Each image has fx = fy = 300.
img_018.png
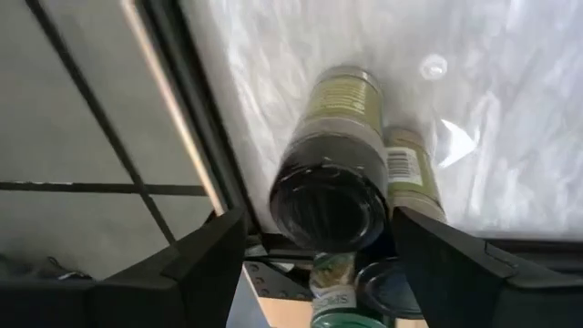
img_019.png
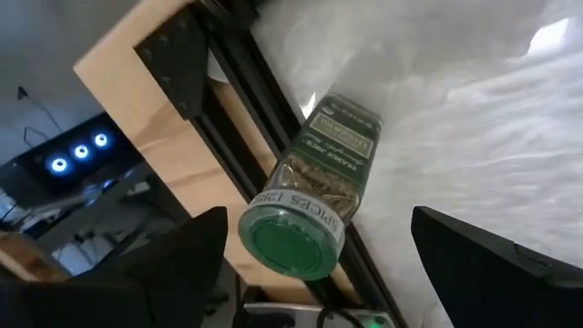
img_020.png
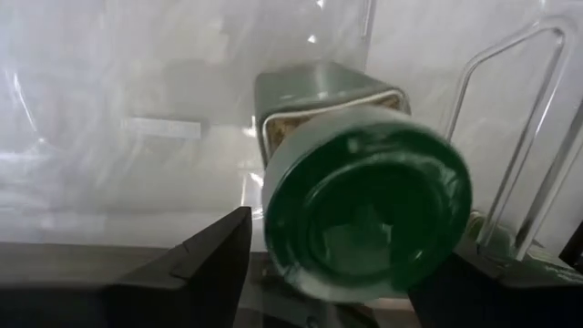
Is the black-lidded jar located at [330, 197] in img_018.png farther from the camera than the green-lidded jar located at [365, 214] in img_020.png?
Yep.

